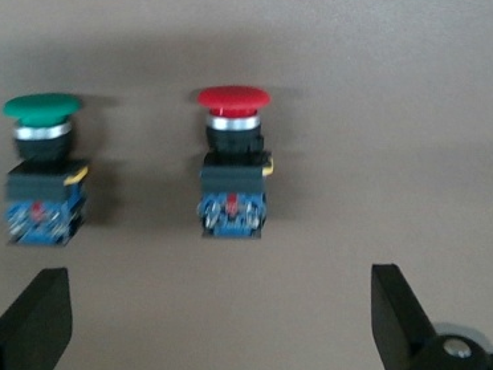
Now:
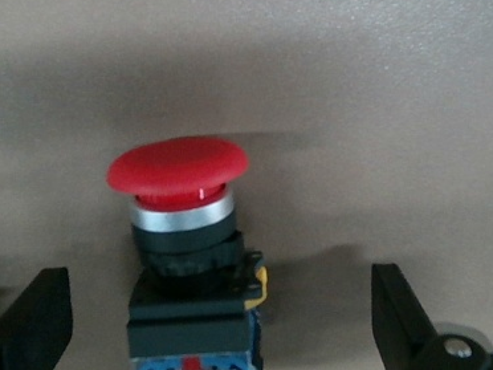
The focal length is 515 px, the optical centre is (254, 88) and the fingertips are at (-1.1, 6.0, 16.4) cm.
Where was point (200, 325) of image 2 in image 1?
[239, 178]
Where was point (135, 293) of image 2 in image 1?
[204, 161]
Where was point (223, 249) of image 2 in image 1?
[253, 143]
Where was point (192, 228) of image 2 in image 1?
[237, 129]
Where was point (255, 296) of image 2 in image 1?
[267, 168]
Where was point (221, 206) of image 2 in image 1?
[254, 121]
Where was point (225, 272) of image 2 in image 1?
[254, 155]
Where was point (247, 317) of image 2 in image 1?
[262, 177]
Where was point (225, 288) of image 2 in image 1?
[252, 162]
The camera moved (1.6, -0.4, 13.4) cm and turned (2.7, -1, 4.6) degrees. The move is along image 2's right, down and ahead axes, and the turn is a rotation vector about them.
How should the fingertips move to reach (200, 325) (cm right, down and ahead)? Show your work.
Same point in image 1: (239, 178)
Lens distortion: small
With the camera's turn undone = (239, 178) rotated by (-2.7, 1, -4.6) degrees = (256, 204)
Shift in y = 204 - 325 = -121 px
Pixels from centre = 204 - 88 = 116 px
Depth = (focal length · move down - pixels from centre · move ahead) / shift = (515 · (-0.4) - 116 · 13.4) / (-121) = (-206 - 1554.4) / (-121) = -1760.4 / (-121) = 14.5 cm
Right of the camera = (x - centre x) · depth / focal length = (200 - 254) · 14.5 / 515 = -1.5 cm
Down from the camera = (y - centre y) · depth / focal length = (325 - 88) · 14.5 / 515 = 6.7 cm
From the fingertips = (right, down, depth) - fingertips = (-1.5, 6.7, 14.5) - (-1.1, 6.0, 16.4) = (-0.4, 0.7, -1.9) cm
Between the fingers? yes
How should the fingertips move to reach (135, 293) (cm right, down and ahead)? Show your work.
Same point in image 1: (204, 161)
Lens distortion: small
With the camera's turn undone = (204, 161) rotated by (-2.7, 1, -4.6) degrees = (220, 189)
Shift in y = 189 - 293 = -104 px
Pixels from centre = 189 - 88 = 101 px
Depth = (focal length · move down - pixels from centre · move ahead) / shift = (515 · (-0.4) - 101 · 13.4) / (-104) = (-206 - 1353.4) / (-104) = -1559.4 / (-104) = 15.0 cm
Right of the camera = (x - centre x) · depth / focal length = (135 - 254) · 15.0 / 515 = -3.5 cm
Down from the camera = (y - centre y) · depth / focal length = (293 - 88) · 15.0 / 515 = 6.0 cm
From the fingertips = (right, down, depth) - fingertips = (-3.5, 6.0, 15.0) - (-1.1, 6.0, 16.4) = (-2.4, 0.0, -1.4) cm
Between the fingers? maybe
